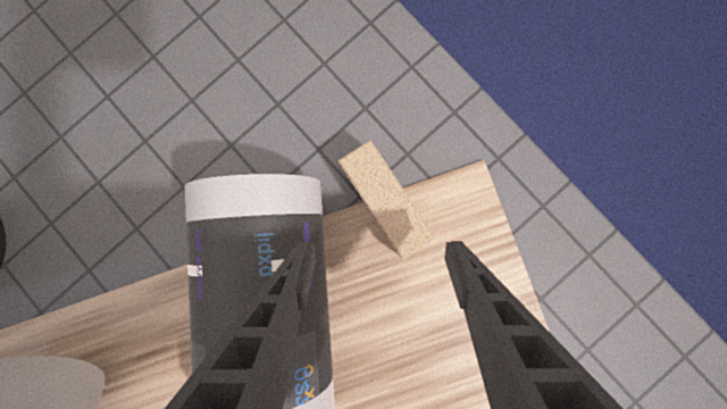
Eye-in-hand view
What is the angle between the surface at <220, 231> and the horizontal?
9°
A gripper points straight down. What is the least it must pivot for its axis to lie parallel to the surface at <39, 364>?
0°
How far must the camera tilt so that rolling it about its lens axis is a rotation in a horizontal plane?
4°
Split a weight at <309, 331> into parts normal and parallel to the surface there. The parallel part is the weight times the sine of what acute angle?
55°
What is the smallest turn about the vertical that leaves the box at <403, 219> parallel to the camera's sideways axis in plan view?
57°
